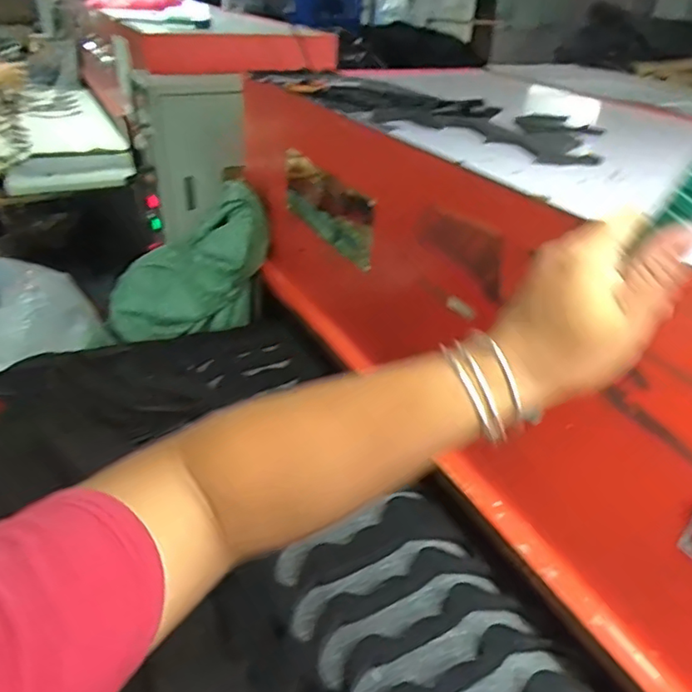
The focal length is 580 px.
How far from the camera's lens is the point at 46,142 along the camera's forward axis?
5.719ft

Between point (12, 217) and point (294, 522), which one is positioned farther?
point (12, 217)

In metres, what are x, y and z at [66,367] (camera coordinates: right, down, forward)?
(-0.419, 0.032, 0.868)

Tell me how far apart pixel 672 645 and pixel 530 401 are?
0.311m

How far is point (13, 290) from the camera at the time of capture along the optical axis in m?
1.404

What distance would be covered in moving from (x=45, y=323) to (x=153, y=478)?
125.6 cm

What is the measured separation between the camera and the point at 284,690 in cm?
49.2

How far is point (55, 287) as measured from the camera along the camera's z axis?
1.486 metres

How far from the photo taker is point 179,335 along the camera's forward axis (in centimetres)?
106.4

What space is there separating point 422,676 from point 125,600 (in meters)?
0.429

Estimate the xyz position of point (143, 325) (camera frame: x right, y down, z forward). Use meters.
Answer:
(-0.360, -0.036, 1.028)

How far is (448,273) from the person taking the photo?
1.087m

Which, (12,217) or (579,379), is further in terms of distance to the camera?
(12,217)

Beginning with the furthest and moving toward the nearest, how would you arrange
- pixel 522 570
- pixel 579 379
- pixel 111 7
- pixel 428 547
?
1. pixel 111 7
2. pixel 428 547
3. pixel 522 570
4. pixel 579 379

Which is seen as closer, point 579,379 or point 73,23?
point 579,379

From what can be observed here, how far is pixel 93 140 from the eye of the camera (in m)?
1.869

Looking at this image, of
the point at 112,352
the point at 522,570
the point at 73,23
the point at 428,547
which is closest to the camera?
the point at 522,570

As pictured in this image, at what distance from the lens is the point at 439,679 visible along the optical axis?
21.83 inches

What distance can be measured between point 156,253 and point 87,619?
856 mm

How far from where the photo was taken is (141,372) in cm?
91.4

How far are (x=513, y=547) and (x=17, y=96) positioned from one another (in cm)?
223.6

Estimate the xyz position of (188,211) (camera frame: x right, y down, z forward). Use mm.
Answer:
(-399, -340, 1466)

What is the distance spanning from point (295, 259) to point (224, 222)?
14.2 centimetres
